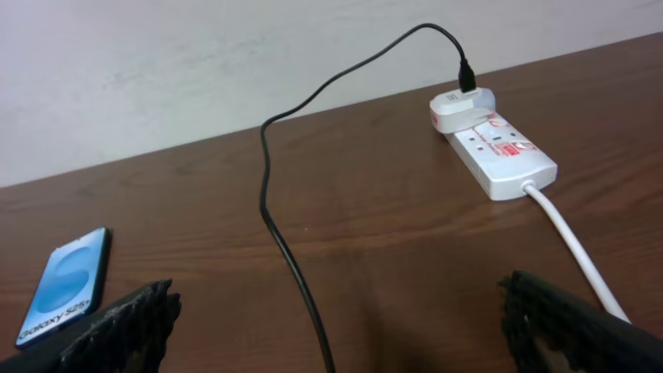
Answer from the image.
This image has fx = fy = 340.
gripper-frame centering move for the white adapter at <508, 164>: 167 millimetres to the right; 42 millimetres down
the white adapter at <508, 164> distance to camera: 314 millimetres
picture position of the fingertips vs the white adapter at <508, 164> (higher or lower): lower
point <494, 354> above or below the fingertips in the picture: below
